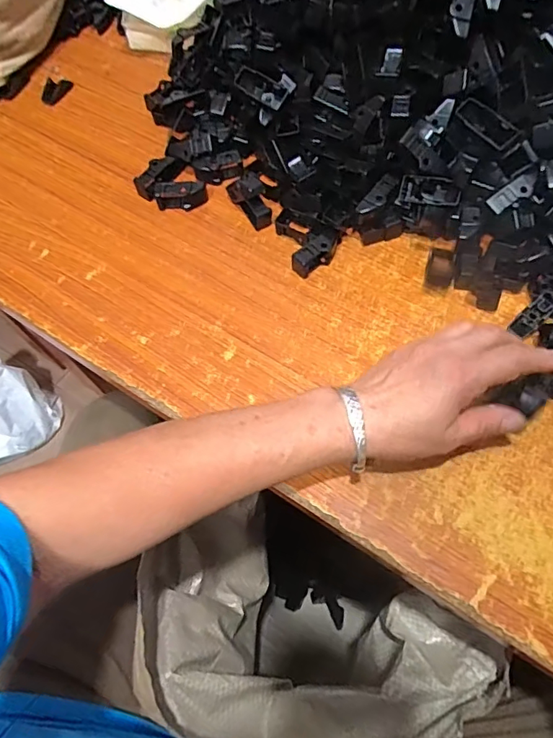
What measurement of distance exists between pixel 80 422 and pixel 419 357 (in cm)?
38.5

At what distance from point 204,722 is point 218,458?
0.252 m

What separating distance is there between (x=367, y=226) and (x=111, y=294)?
247mm

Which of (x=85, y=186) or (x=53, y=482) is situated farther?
(x=85, y=186)

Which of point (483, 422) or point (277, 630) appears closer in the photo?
point (483, 422)

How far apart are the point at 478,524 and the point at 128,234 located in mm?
405

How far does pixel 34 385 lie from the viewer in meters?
1.018

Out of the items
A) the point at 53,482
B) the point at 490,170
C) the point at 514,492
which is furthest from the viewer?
the point at 490,170

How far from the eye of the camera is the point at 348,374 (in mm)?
411

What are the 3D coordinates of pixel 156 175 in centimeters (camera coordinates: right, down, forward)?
(-12.2, -19.7, 49.8)

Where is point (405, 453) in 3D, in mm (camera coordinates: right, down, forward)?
(88, 57, 331)

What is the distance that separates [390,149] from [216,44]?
9.25 inches

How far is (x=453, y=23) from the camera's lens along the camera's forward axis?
0.403 m

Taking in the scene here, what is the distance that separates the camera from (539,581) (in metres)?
0.336

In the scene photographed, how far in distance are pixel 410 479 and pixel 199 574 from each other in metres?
0.240

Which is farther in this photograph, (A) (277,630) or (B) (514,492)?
(A) (277,630)

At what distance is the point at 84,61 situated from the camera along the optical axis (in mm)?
600

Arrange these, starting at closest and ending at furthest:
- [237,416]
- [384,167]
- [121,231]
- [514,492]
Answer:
[237,416], [514,492], [384,167], [121,231]

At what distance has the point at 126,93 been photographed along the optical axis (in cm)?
57.1

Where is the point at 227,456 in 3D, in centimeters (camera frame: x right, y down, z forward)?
(-3.1, 5.5, 30.8)

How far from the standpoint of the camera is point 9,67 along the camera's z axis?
0.574 meters

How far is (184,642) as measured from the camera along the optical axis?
418 mm

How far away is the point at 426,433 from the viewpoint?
32.4 centimetres
